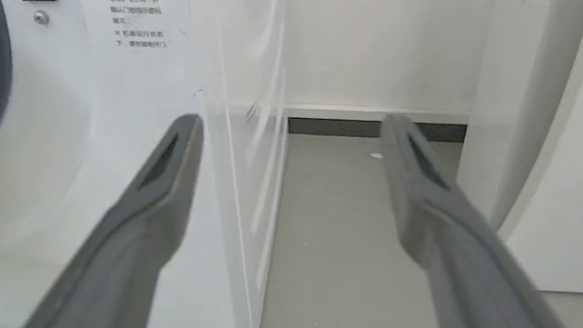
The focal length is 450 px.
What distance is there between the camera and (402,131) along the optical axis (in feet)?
0.343

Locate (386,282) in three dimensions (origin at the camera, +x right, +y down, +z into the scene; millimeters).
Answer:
(136, 169, 673)

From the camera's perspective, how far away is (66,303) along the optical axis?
0.220 ft

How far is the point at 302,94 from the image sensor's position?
2.869 feet

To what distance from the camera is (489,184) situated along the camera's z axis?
602mm

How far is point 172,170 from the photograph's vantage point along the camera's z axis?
0.300 ft

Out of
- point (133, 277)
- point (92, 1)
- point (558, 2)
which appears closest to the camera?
point (133, 277)

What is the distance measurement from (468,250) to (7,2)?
0.300 meters

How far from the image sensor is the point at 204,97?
27.4 centimetres

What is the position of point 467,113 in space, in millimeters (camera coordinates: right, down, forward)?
(333, -97, 846)

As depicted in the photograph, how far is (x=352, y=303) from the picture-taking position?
25.44 inches

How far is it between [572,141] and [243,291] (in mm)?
367

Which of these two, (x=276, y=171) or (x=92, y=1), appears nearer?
(x=92, y=1)

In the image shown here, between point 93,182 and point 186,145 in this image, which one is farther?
point 93,182

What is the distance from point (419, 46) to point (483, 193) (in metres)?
0.290

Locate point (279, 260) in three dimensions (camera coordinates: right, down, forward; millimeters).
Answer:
(-20, 145, 704)

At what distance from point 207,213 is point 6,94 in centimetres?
16.9

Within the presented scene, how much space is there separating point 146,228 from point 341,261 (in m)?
0.642

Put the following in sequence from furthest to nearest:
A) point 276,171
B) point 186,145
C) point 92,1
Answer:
point 276,171 > point 92,1 > point 186,145

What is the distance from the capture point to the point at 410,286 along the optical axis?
666 mm

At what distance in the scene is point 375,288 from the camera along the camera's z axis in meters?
0.666

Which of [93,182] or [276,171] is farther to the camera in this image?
[276,171]

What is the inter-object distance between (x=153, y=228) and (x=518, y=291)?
0.061 metres
